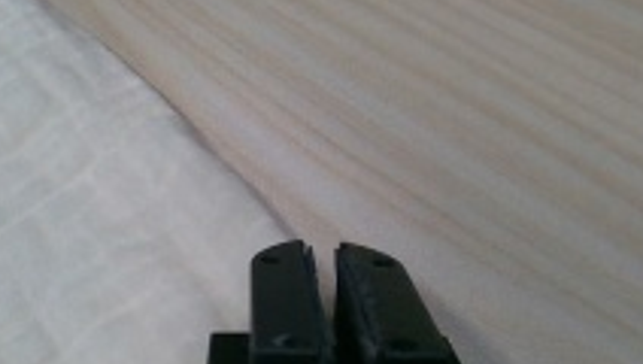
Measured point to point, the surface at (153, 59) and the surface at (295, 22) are 3.4 cm apart.
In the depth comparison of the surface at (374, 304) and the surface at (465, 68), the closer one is the surface at (374, 304).
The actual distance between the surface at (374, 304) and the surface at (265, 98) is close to 7.4 cm.
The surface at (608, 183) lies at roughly 13.1 cm from the camera.
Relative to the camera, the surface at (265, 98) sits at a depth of 14.5 cm.
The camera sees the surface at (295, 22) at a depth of 15.7 cm.
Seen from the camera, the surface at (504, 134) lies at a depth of 13.8 cm.
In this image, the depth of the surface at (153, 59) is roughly 15.3 cm.
